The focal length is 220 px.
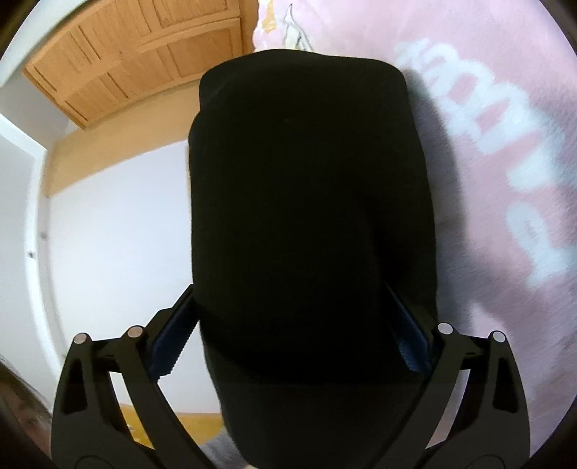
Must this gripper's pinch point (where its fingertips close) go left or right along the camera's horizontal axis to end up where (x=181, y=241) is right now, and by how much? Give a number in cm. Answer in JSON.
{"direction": "left", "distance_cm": 63.7}

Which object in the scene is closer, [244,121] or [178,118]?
[244,121]

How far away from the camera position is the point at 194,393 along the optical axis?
1052 millimetres

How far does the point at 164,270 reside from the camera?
1.178 meters

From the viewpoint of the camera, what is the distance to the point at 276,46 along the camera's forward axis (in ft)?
1.254

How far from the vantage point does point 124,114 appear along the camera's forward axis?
4.242 feet

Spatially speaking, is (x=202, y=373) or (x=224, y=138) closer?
(x=224, y=138)

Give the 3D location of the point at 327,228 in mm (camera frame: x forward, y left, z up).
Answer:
(88, -16, -1)

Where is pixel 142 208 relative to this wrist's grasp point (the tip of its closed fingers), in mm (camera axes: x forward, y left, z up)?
(1095, 953, 144)

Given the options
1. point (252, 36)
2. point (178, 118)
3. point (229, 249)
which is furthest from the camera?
point (178, 118)

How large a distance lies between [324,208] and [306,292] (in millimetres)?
34

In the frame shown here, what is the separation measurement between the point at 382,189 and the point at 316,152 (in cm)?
3.4

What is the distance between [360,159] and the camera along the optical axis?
0.093 metres

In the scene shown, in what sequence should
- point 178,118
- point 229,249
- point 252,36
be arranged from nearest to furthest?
point 229,249, point 252,36, point 178,118

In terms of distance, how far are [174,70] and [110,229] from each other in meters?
1.226

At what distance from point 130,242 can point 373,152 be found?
1.542 meters

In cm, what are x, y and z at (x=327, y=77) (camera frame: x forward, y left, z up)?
(9.5, -2.0, 7.6)

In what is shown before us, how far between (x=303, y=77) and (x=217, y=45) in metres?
1.571

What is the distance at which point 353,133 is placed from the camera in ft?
0.306

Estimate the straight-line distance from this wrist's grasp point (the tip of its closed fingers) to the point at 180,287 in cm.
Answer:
126.4

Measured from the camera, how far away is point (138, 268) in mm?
1167

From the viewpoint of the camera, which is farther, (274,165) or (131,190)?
(131,190)

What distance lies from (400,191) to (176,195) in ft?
4.547

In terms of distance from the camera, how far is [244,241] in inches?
3.47

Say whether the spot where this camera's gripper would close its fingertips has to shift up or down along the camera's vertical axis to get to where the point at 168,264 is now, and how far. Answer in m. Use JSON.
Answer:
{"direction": "down", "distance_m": 0.198}

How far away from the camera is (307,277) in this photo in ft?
0.282

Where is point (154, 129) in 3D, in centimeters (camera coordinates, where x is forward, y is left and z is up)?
(129.7, 98.0, 69.9)
